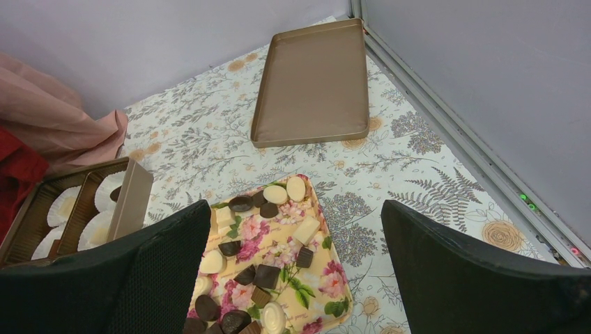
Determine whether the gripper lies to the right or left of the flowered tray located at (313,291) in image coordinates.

Left

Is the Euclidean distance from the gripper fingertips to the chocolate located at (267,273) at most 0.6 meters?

Yes

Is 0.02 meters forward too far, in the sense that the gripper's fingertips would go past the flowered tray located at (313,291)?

No

